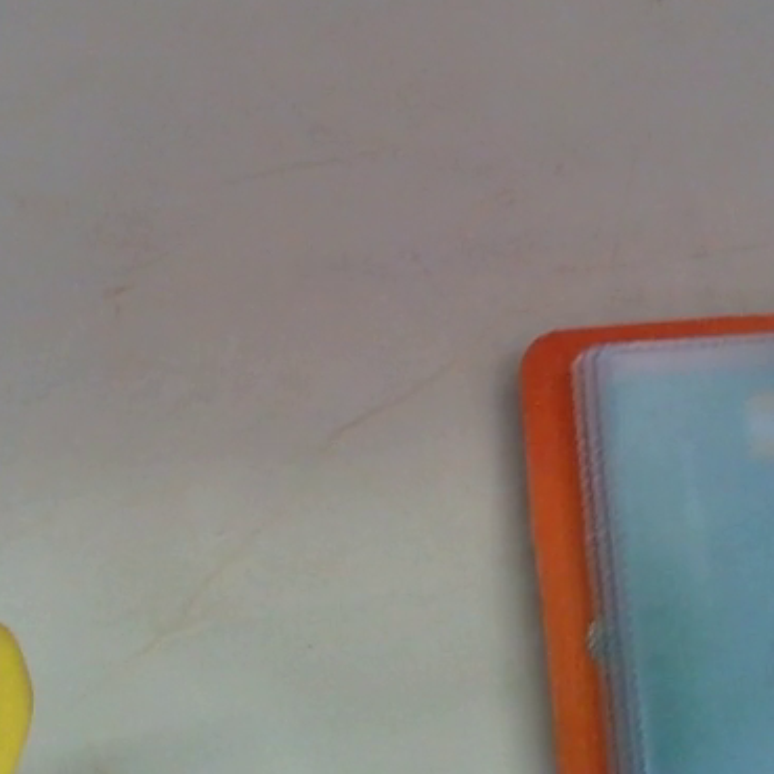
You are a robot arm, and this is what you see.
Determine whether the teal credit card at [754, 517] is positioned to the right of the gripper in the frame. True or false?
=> true
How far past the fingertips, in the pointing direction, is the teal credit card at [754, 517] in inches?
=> 1.7 inches
